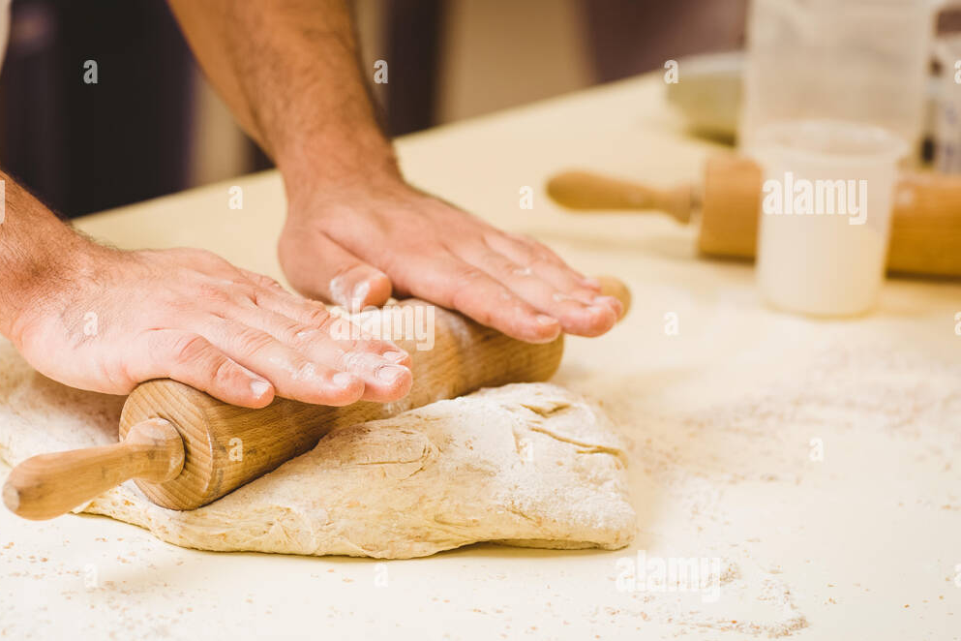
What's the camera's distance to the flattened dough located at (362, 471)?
0.857 m
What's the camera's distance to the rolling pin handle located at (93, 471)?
0.790 m
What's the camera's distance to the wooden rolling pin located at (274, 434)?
0.864 m
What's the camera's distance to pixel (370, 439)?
0.871 m
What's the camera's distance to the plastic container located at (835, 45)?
1.357 m
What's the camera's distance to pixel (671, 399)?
1.041 m
